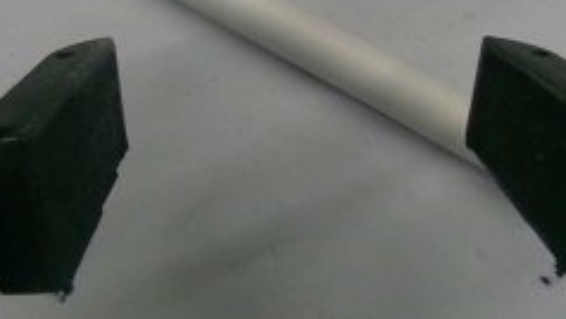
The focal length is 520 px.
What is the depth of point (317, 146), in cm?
12.6
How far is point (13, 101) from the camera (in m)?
0.081
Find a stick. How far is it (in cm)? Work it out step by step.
Pixel: (267, 17)
Opposite edges: (259, 44), (282, 0)
Apparent size = sqrt((282 - 259)^2 + (44 - 0)^2) = 50 px
Real size ≈ 1.2 cm
Depth = focal length * real size / apparent size = 520 * 1.2 / 50 = 12.5 cm
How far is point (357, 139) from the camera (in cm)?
12.7
